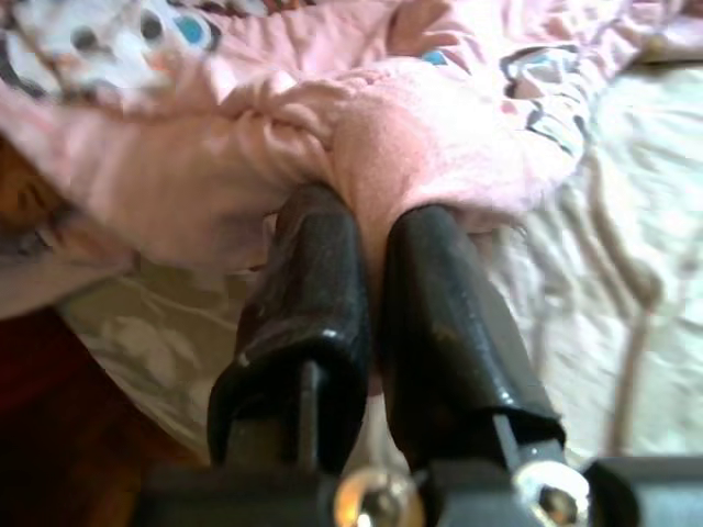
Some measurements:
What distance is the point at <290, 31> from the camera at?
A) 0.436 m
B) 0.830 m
A)
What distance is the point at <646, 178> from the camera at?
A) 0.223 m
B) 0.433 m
B)
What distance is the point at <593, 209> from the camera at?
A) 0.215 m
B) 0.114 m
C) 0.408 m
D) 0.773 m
C)
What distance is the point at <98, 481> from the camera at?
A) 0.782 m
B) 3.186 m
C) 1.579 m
A)
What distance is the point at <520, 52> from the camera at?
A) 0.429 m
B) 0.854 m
A)
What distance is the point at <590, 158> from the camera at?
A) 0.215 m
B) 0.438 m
B)
